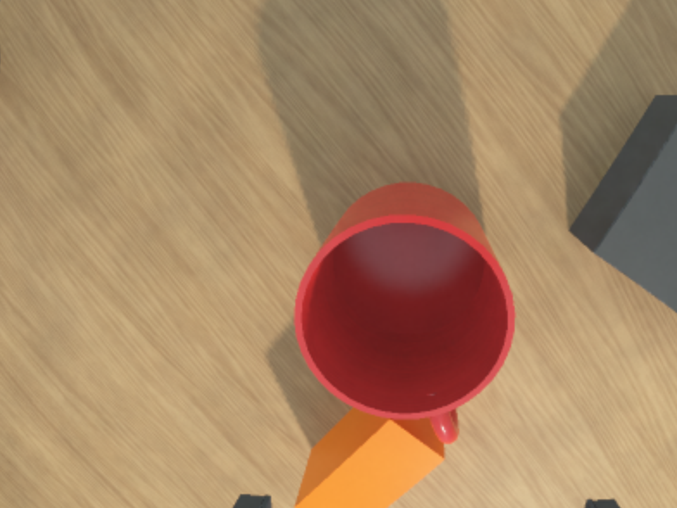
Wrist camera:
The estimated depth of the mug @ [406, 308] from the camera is 12 inches.
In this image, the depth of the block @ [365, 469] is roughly 11 inches.
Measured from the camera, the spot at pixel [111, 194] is 12 inches away.
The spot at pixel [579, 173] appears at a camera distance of 11 inches.
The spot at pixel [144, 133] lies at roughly 12 inches from the camera.
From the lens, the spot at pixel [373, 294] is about 12 inches away.
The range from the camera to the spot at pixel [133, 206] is 12 inches.
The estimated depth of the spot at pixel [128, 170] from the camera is 12 inches.
